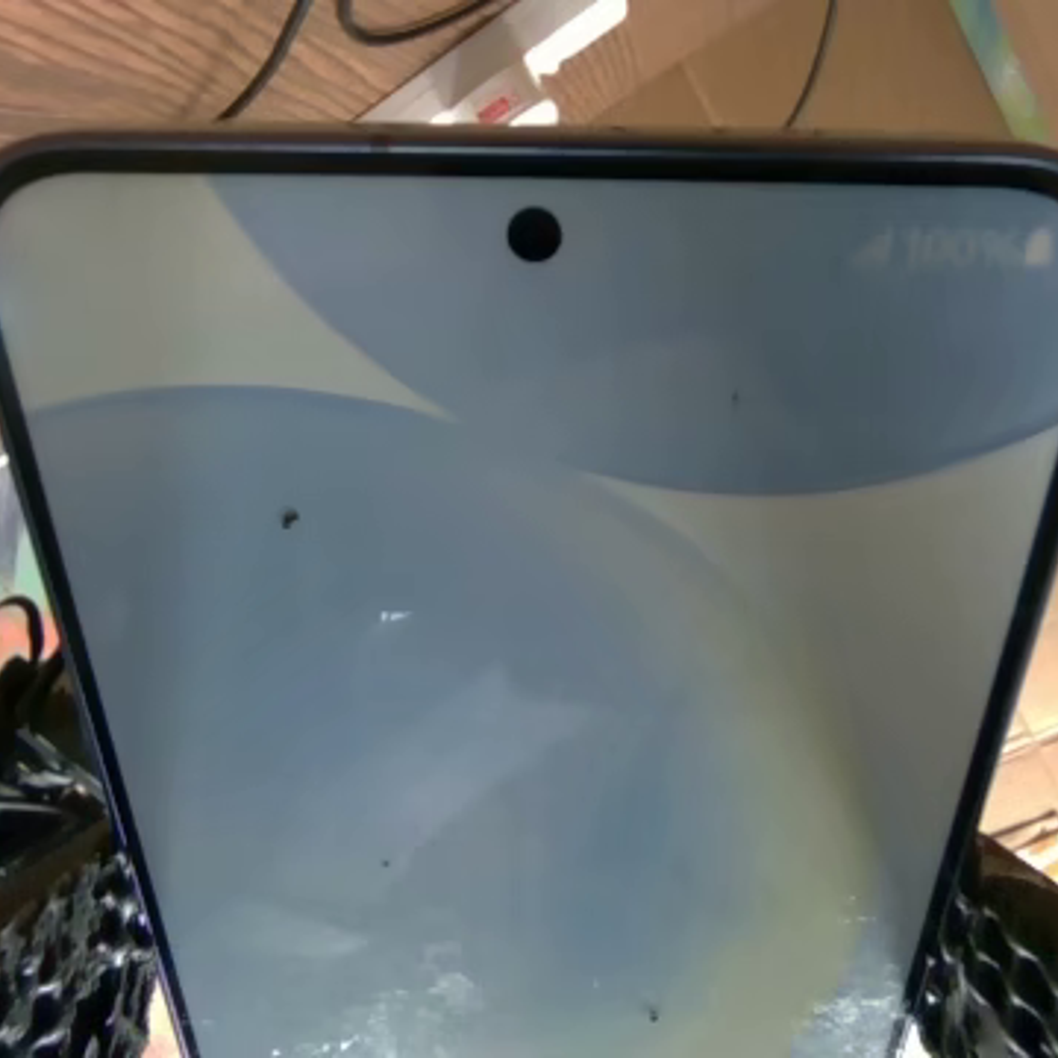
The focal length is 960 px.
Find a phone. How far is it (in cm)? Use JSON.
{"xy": [551, 439], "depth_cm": 6.6}
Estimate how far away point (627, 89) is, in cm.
83.5
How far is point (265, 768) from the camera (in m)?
0.079
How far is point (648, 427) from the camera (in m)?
0.065
